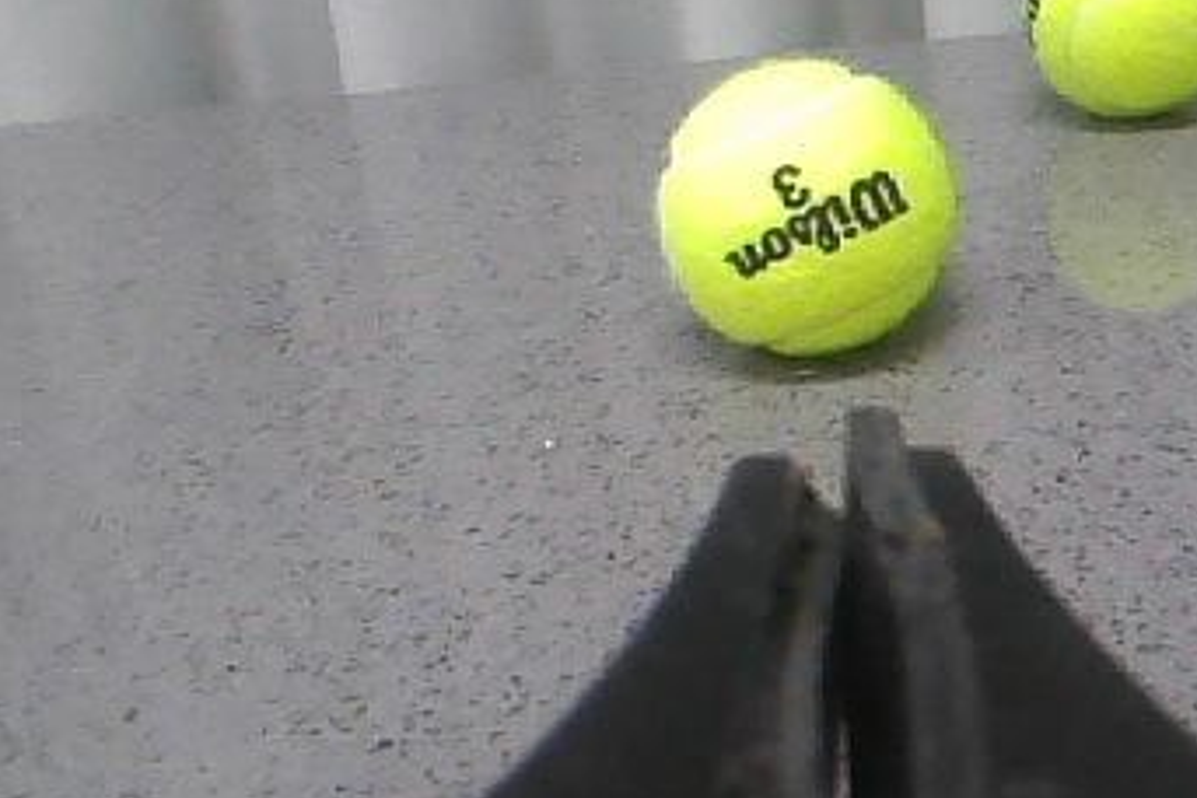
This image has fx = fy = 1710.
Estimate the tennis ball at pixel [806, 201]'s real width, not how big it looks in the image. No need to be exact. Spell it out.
Three inches
